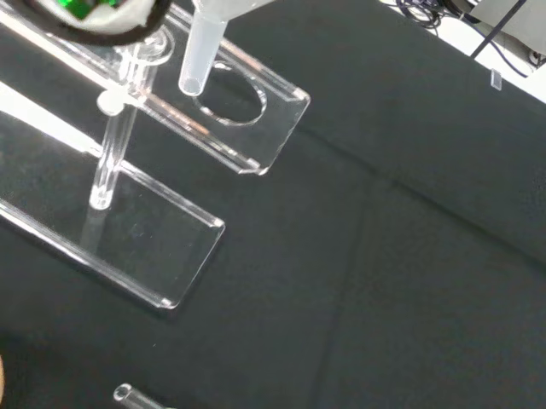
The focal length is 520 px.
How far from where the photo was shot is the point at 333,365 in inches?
17.67

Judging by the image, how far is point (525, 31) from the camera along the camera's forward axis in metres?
2.665

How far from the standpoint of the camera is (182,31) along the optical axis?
0.304 meters

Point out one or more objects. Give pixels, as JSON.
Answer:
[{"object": "clear upright rod", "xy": [115, 141]}]

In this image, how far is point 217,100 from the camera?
0.548 metres

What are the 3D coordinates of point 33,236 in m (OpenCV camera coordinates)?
(-0.185, 0.024, 0.401)

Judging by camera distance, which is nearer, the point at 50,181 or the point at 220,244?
the point at 50,181

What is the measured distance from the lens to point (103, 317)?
39.2 centimetres

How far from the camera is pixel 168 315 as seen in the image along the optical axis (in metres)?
0.412

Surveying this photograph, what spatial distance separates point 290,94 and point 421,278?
298 millimetres

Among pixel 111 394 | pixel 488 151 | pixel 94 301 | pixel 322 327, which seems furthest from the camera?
pixel 488 151

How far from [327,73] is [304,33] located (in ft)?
0.223

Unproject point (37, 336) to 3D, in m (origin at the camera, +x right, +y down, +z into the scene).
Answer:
(-0.166, 0.092, 0.367)

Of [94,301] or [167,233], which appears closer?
[94,301]

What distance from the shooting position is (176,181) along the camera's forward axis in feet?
1.575

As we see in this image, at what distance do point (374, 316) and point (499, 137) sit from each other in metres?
0.388

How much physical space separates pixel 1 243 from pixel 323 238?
0.281 m

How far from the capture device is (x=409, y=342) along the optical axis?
0.494 meters
